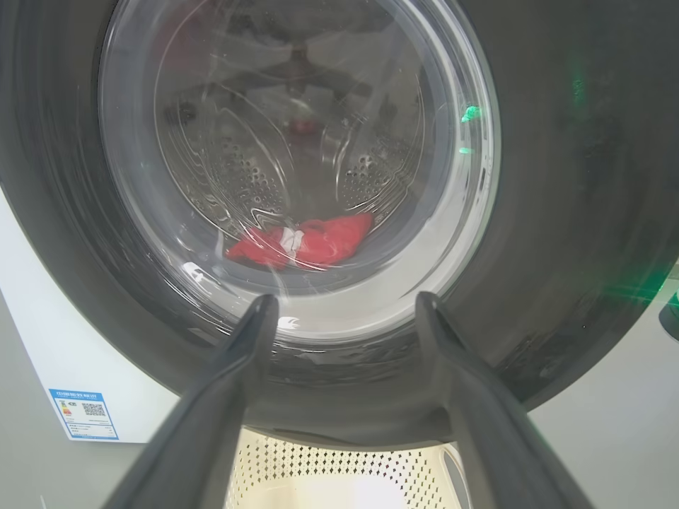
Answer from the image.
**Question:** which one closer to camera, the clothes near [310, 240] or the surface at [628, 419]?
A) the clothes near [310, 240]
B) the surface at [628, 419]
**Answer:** A

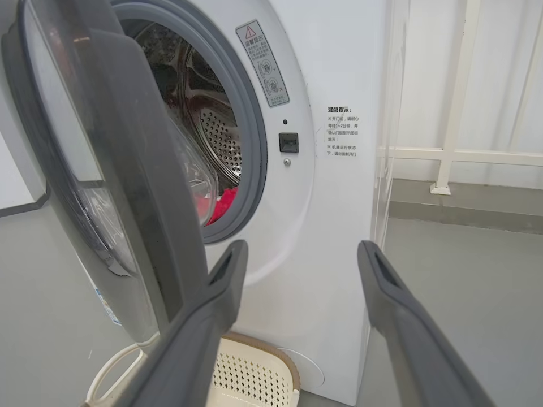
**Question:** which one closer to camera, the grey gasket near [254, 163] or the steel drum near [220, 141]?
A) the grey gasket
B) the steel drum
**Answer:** A

